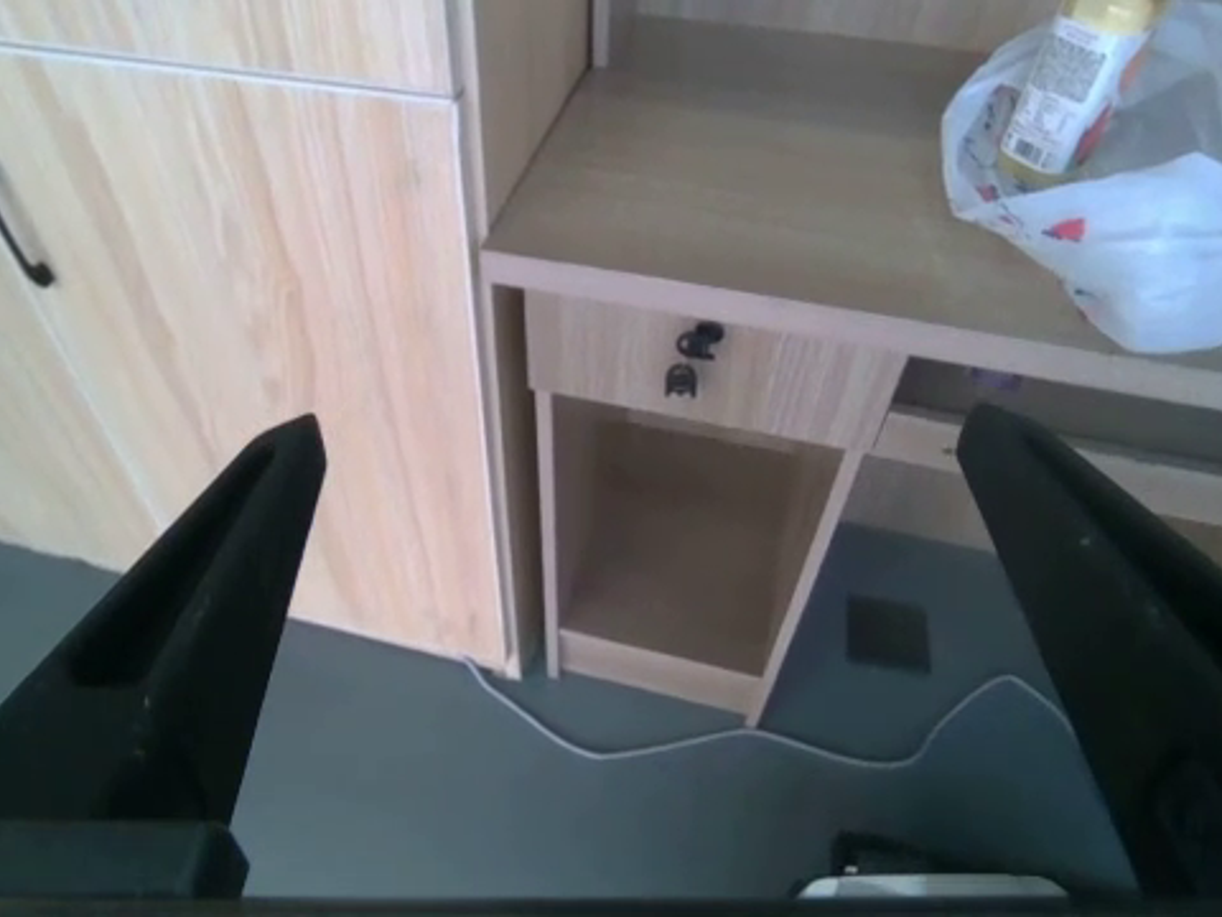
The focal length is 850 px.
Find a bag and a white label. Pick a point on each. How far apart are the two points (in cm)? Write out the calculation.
Bag: pixel (1213, 177), depth ≈ 48.8 cm
White label: pixel (1083, 62), depth ≈ 58.4 cm
Gap across the image ≈ 11.5 cm
Depth gap = 58.4 - 48.8 = 9.6 cm
Distance = √(gap across the image² + depth gap²) = √(11.5² + 9.6²) = 15.0 cm
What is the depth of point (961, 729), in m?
1.045
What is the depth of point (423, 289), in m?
0.628
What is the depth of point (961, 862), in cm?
95.1
